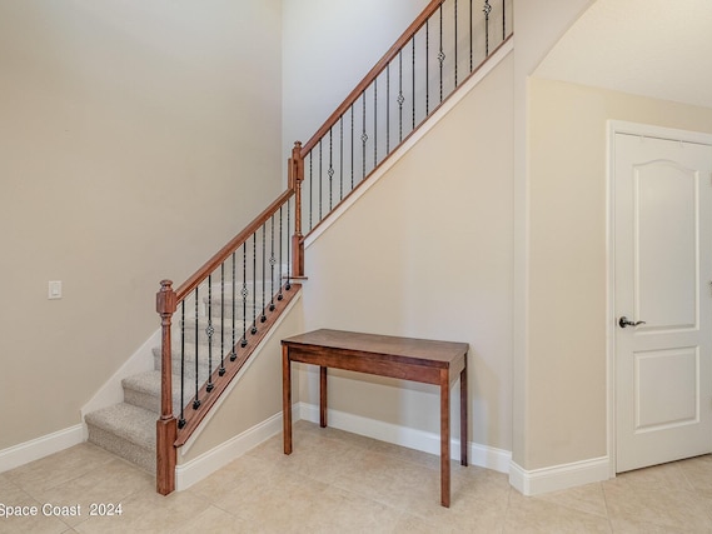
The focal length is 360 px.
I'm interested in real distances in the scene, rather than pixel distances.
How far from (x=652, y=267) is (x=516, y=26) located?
1.71 metres

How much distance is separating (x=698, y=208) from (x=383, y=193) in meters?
2.08

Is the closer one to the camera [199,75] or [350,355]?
[350,355]

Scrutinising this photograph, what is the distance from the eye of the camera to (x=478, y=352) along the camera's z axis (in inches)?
95.1

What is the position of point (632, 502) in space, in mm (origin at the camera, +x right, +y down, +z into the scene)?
(1500, 1279, 2024)

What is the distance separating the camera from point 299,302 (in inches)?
121

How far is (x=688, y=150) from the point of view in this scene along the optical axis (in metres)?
2.43

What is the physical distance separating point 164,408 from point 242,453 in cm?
70

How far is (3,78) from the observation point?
2.23 meters

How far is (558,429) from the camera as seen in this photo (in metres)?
2.16

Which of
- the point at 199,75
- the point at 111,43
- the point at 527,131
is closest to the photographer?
the point at 527,131

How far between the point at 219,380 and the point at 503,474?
1913mm

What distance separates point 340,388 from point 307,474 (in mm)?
769

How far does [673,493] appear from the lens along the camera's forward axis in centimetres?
211

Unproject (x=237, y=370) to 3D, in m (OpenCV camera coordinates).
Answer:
(-0.82, 0.72, 2.48)

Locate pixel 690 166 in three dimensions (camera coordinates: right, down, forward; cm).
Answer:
(217, -65, 243)

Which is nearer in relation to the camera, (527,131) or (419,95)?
(527,131)

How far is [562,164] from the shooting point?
2171mm

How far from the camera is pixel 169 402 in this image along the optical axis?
212cm

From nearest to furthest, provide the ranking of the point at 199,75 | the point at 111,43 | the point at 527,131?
the point at 527,131 → the point at 111,43 → the point at 199,75

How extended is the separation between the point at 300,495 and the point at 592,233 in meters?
2.30

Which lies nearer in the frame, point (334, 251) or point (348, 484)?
point (348, 484)

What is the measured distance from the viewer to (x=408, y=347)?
7.69ft
